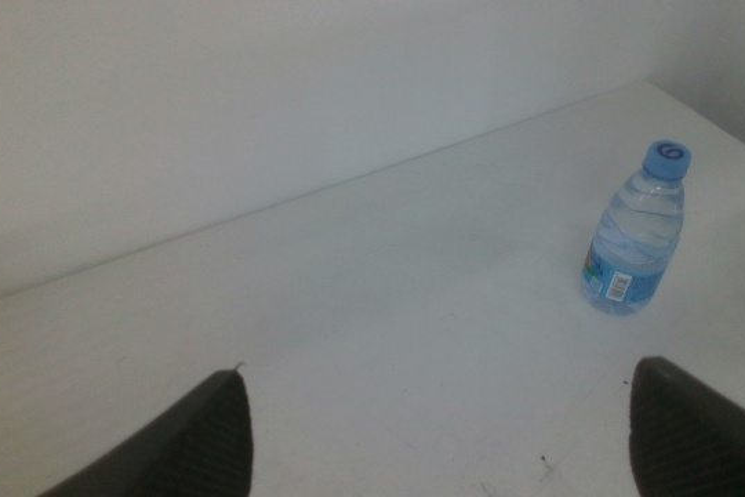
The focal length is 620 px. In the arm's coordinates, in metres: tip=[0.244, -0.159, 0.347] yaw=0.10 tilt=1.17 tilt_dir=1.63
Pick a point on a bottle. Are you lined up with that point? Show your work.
Bottle: pixel (633, 243)
Spot straight below the gripper: below the picture
Error right in the picture ≈ 0.182 m
Error up in the picture ≈ 0.285 m
Picture right, in the arm's axes = (cos(yaw), sin(yaw)) = (cos(0.10), sin(0.10)) = (0.995, 0.100)
Picture up, in the arm's axes = (-sin(yaw), cos(yaw)) = (-0.100, 0.995)
Move = error right × picture right + error up × picture up = 0.182 × (0.995, 0.100) + 0.285 × (-0.100, 0.995) = (0.153, 0.302) m
New position = tip + move = (0.244, -0.159) + (0.153, 0.302) = (0.397, 0.143) m
Distance to move = √(0.153² + 0.302²) = 0.339 m
Lined up (within 0.02 m)? 0.339 ≥ 0.02, so no
